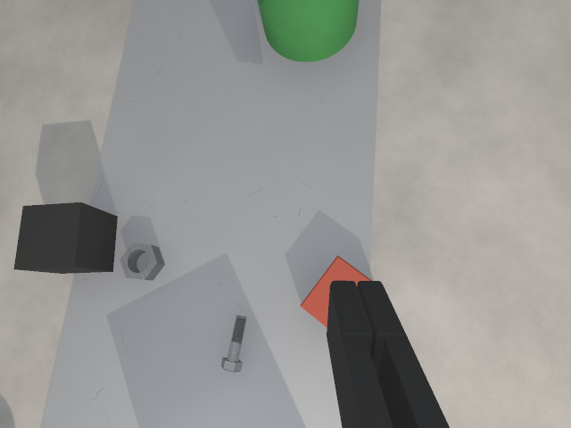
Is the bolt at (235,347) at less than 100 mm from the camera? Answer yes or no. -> No
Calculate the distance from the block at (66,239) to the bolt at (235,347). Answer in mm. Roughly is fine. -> 135 mm
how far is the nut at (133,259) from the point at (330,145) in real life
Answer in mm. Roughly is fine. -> 174 mm
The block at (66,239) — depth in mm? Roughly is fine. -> 233 mm
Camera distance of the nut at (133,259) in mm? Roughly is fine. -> 265 mm
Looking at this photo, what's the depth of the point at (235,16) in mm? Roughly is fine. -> 313 mm
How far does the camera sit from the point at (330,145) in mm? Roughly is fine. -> 275 mm
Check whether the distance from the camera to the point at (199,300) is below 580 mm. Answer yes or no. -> Yes
